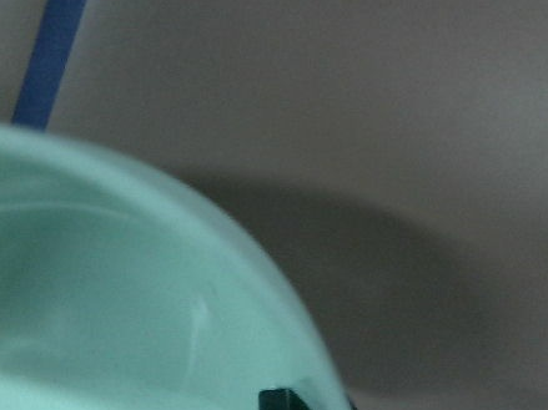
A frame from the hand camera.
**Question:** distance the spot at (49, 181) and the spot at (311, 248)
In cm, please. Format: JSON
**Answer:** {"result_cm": 8.2}

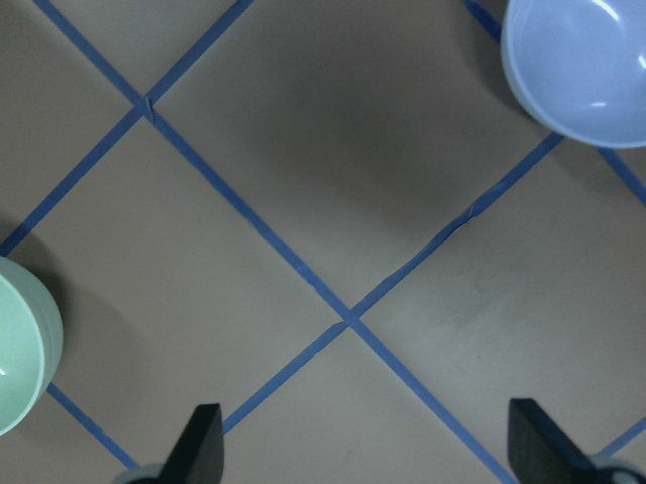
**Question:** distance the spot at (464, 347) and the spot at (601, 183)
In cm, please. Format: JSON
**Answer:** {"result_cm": 16.8}

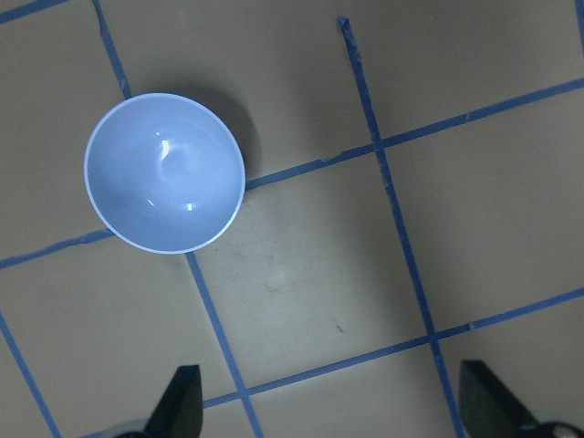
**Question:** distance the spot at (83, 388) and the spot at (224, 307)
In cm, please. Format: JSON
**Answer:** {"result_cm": 19.4}

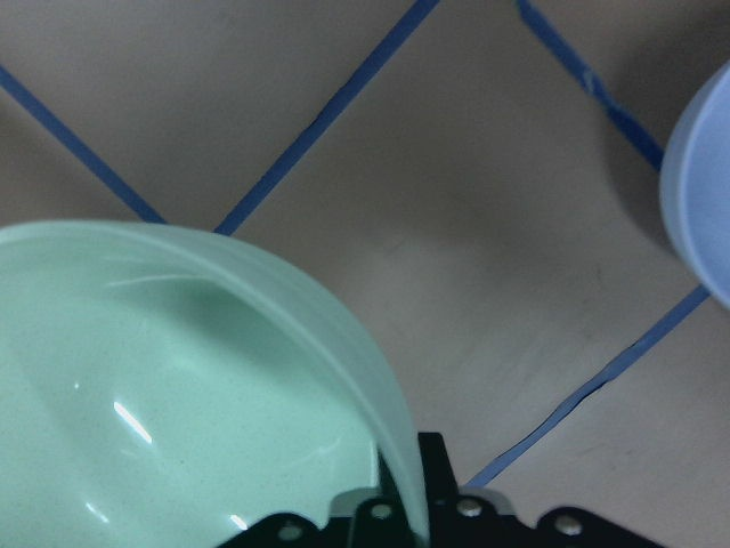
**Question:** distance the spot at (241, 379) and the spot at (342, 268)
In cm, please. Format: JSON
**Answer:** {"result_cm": 15.2}

